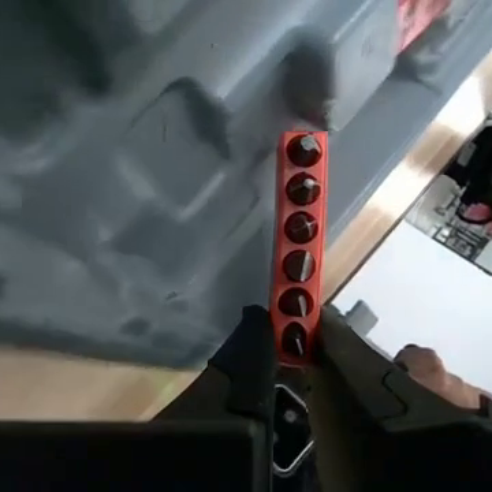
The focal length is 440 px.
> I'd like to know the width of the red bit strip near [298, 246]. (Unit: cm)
1.1cm
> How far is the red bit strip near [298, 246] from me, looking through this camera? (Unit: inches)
3.8in
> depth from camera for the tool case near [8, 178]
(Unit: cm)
6.3cm
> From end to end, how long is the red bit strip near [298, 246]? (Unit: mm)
49mm
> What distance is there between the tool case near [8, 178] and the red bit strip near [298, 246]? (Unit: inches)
2.3in
